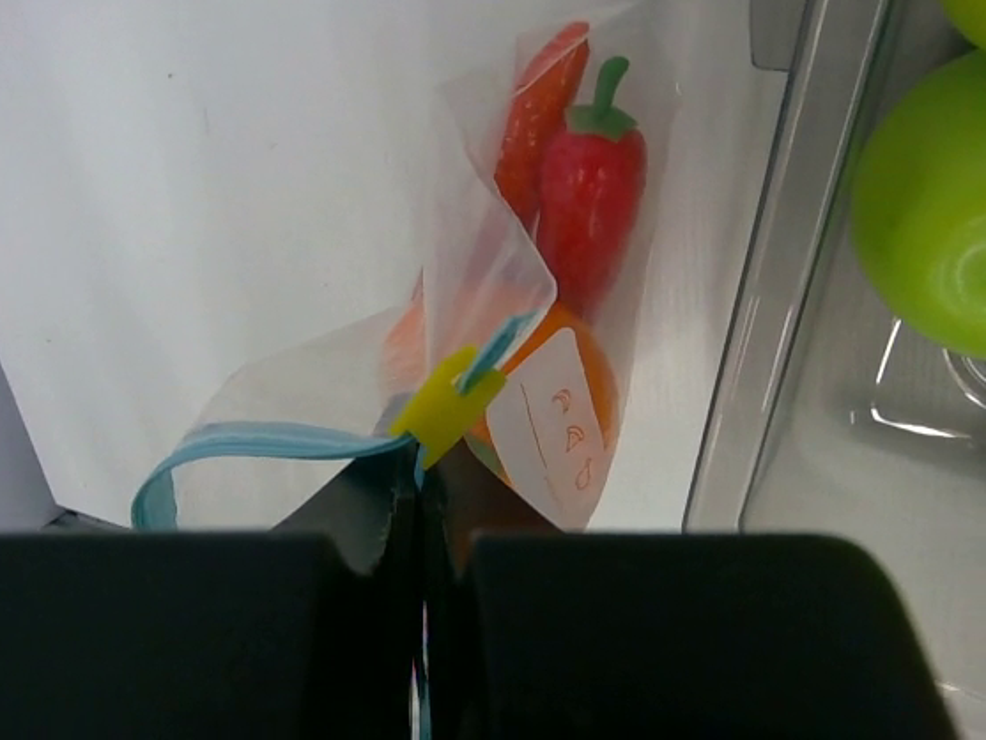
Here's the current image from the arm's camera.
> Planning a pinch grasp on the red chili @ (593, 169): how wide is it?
Probably around 3.9 cm.
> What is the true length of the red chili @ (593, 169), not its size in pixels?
close to 9.3 cm
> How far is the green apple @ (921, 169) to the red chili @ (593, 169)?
roughly 10.2 cm
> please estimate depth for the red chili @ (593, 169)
The depth is 24.3 cm.
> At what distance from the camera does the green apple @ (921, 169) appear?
16.1 cm, roughly.
